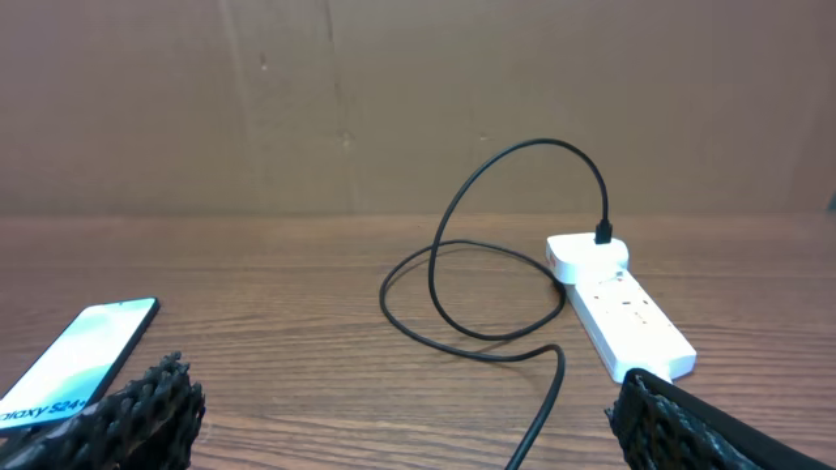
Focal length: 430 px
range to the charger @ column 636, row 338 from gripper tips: 11.6 inches
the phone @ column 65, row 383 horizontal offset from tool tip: left: 11.3 inches
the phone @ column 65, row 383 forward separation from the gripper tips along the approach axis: 7.4 inches
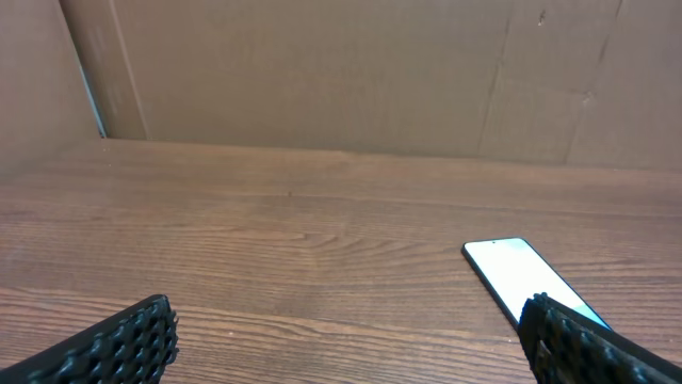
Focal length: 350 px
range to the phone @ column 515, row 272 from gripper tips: 12.0 inches
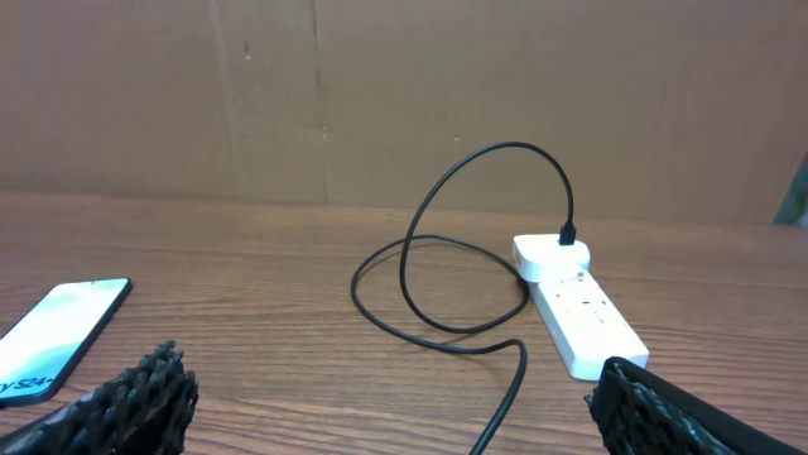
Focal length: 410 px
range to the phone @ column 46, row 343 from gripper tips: 15.9 inches
